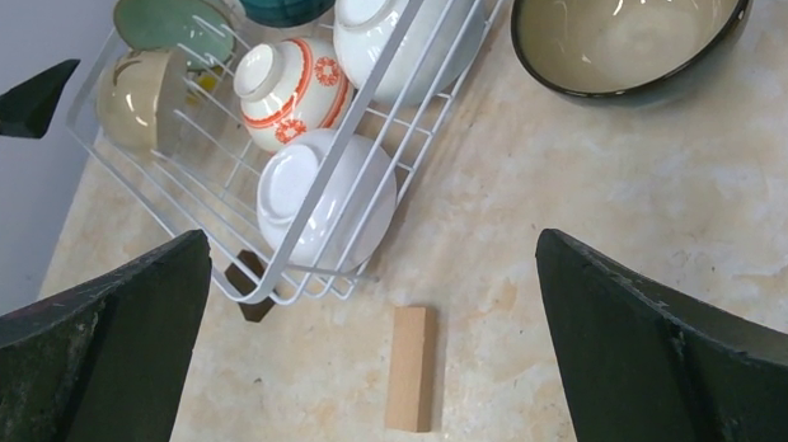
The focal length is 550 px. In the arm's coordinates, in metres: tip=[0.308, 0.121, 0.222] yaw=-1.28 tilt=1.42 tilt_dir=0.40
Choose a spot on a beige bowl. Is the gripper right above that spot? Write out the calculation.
Beige bowl: at (142, 84)
Going straight down, the gripper lands at: (605, 354)
Gap right in the picture ≈ -0.322 m
Gap up in the picture ≈ 0.248 m
Picture right, in the arm's axes = (cos(yaw), sin(yaw)) = (cos(-1.28), sin(-1.28)) = (0.287, -0.958)
Picture up, in the arm's axes = (-sin(yaw), cos(yaw)) = (0.958, 0.287)
Move = gap right × picture right + gap up × picture up = -0.322 × (0.287, -0.958) + 0.248 × (0.958, 0.287) = (0.145, 0.380) m
Goal = tip + move = (0.308, 0.121) + (0.145, 0.380) = (0.453, 0.501) m
Length of the move = √(0.145² + 0.380²) = 0.407 m
Lined up (within 0.02 m)? 0.407 ≥ 0.02, so no
